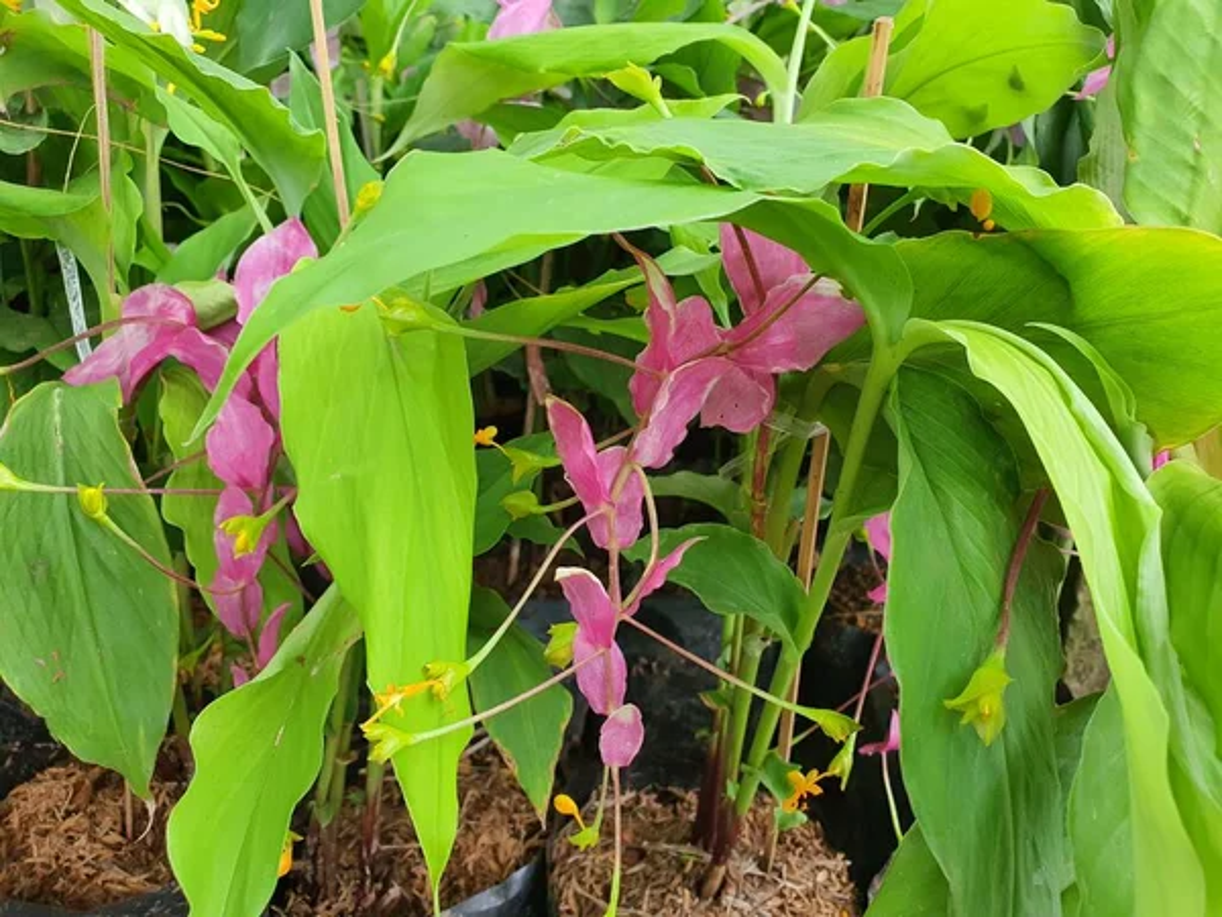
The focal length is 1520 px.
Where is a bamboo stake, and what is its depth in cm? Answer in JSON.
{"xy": [870, 92], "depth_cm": 52.2}
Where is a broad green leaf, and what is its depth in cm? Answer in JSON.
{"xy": [842, 159], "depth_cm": 41.3}
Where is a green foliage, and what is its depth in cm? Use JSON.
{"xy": [392, 516], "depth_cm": 45.7}
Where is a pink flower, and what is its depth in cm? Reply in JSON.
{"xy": [736, 351], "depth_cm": 49.4}
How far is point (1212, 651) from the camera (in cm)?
40.3
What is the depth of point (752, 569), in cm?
54.2
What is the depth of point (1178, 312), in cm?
43.4
